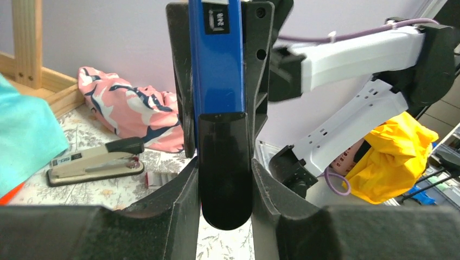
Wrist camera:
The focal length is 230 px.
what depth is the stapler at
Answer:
The camera is 41 centimeters from the stapler.
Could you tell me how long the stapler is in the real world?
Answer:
I make the stapler about 15 centimeters.
